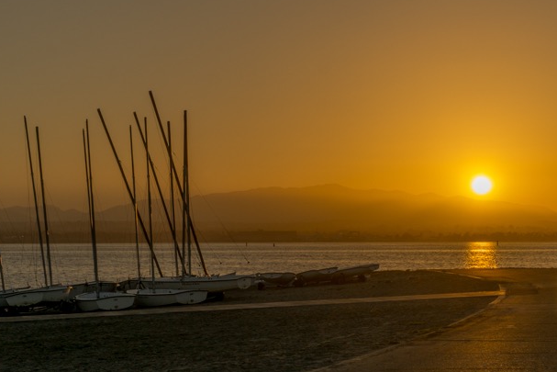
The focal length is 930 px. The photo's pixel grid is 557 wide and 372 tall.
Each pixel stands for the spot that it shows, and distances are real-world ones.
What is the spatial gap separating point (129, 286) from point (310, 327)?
29.7 meters

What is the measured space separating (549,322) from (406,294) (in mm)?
17632

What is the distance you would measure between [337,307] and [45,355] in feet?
40.7

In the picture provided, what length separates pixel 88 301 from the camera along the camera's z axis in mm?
40944

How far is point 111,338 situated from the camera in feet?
83.8

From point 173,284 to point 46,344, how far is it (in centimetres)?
2410

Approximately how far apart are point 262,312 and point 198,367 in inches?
537

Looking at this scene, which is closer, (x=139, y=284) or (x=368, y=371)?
(x=368, y=371)

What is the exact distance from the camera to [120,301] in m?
40.8

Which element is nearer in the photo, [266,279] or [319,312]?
[319,312]

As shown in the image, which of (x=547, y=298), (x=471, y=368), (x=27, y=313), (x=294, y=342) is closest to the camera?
(x=471, y=368)

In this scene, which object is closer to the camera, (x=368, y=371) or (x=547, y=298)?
(x=368, y=371)

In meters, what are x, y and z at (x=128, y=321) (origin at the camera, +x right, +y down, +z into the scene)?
(-5.06, 4.57, 31.69)

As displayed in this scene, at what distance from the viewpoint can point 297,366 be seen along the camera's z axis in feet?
55.5

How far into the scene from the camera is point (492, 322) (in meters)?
21.5

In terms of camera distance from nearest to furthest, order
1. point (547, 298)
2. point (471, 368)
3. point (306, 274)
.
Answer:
point (471, 368) < point (547, 298) < point (306, 274)

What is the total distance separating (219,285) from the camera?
4954 centimetres

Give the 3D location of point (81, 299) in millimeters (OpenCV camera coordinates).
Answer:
(-8709, 5027, 41397)

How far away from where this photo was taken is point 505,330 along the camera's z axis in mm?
19715

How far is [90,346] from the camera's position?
23.4 meters

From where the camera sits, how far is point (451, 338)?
18438 mm

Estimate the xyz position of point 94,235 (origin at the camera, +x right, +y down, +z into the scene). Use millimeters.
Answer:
(-11034, 2980, 56275)

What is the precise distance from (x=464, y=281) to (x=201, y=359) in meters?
27.4
